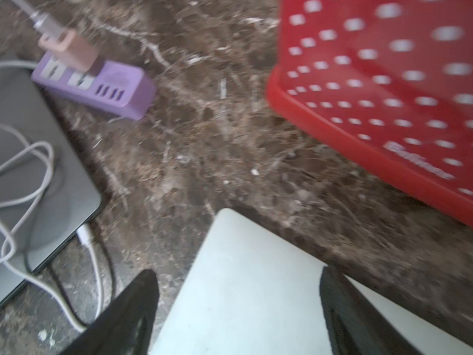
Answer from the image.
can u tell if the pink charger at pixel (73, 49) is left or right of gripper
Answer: Left.
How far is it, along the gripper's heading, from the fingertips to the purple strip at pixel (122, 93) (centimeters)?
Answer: 19.3 centimeters.
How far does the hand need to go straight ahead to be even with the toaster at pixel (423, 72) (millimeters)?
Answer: 52 millimeters.
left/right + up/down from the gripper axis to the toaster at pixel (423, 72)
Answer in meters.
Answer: 0.089 meters to the right / 0.070 meters up.
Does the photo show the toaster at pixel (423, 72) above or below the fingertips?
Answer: Above.
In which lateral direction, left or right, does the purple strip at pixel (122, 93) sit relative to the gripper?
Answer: Left.
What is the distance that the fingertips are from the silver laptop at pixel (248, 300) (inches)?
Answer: 4.4 inches.
